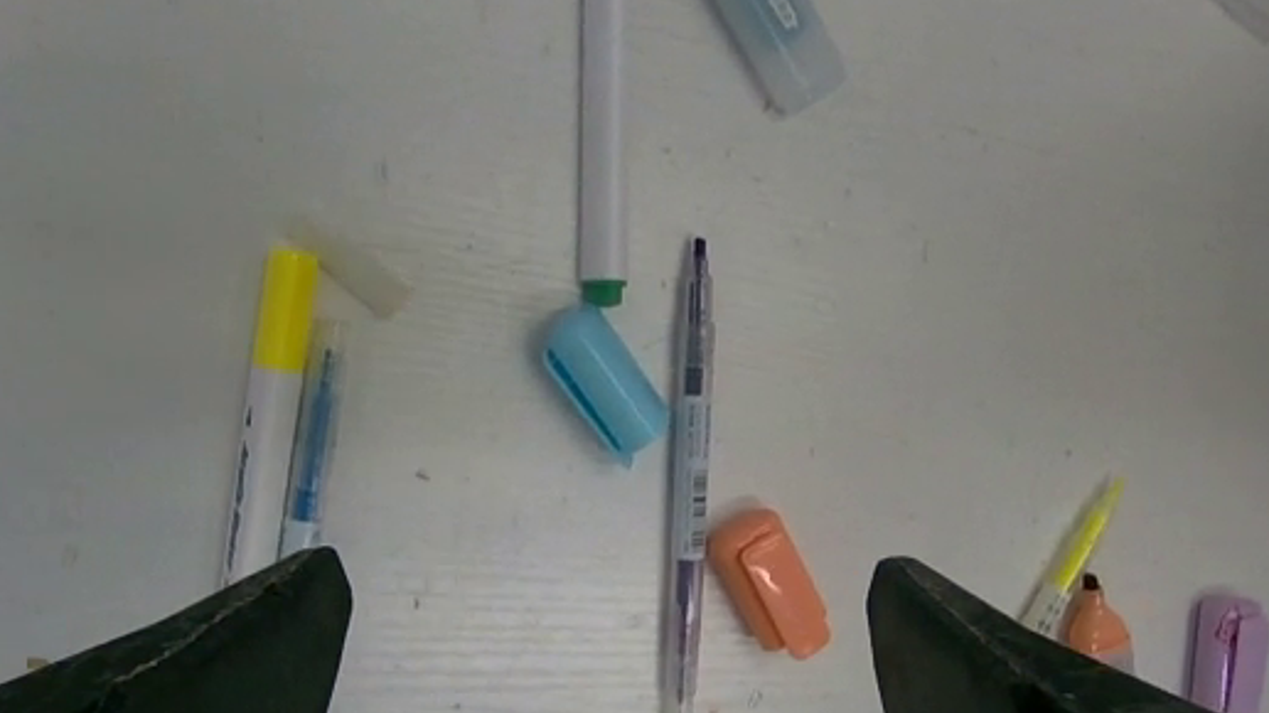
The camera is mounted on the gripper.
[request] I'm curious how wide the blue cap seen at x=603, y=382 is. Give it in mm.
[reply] 21mm
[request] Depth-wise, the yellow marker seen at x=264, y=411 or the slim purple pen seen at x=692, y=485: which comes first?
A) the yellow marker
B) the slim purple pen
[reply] A) the yellow marker
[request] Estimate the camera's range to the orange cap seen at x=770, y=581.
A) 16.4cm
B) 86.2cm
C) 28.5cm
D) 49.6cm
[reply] C) 28.5cm
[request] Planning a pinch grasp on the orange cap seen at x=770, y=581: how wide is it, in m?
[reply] 0.024m
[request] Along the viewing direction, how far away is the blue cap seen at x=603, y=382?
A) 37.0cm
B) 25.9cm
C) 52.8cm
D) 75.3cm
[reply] B) 25.9cm
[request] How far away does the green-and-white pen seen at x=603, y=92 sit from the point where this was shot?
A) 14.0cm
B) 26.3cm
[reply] B) 26.3cm
